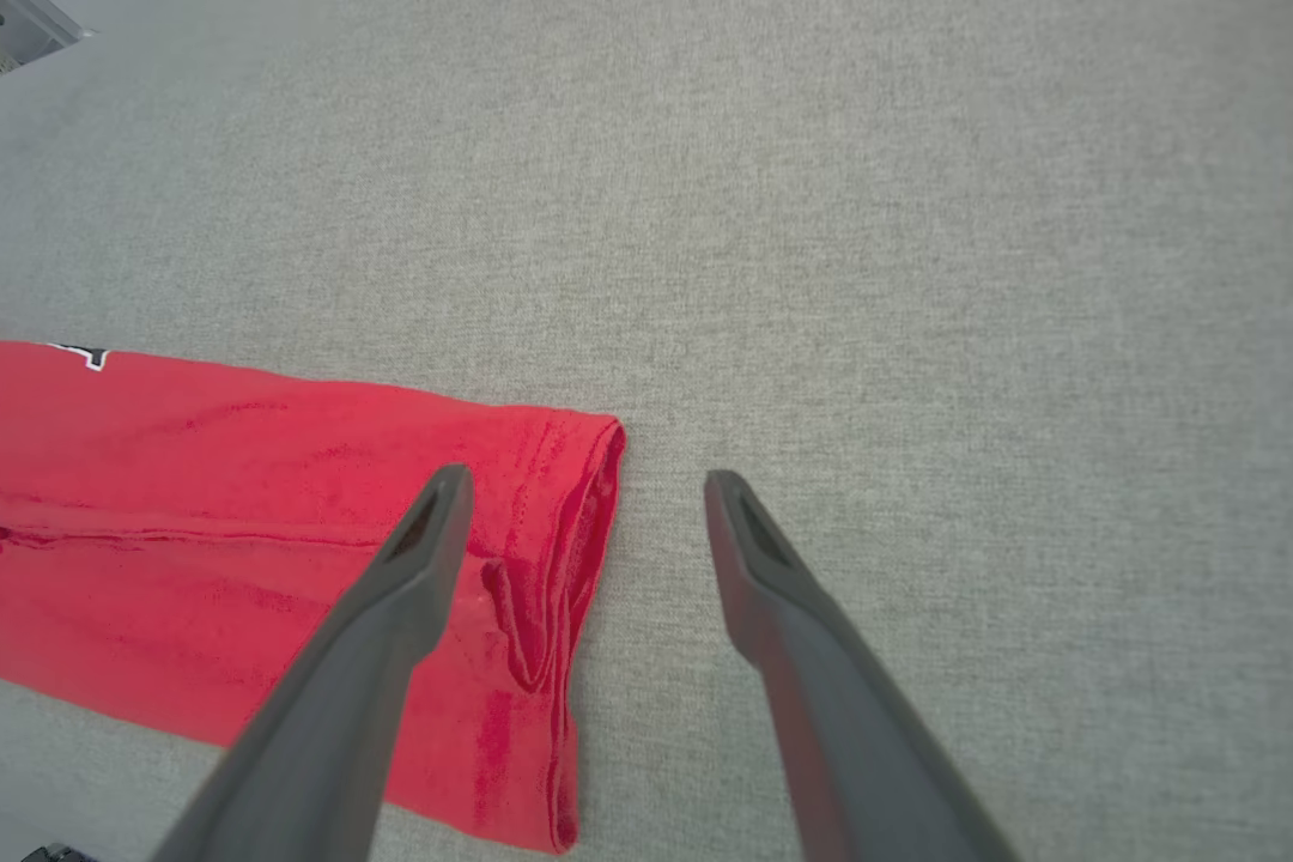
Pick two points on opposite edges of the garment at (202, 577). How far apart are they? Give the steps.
Actual span ≈ 13.7 cm
Endpoints: (177, 733), (237, 369)
Span in pixels = √((237 - 177)² + (733 - 369)²) = 369 px
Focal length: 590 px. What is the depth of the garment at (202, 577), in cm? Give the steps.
Depth = focal length × actual span / span in pixels = 590 × 13.7 / 369 = 21.9 cm
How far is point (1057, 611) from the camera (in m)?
0.139
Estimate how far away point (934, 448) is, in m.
0.155
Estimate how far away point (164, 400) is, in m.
0.234
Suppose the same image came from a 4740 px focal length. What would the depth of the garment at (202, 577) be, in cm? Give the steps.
Depth = focal length × actual span / span in pixels = 4740 × 13.7 / 369 = 176.0 cm
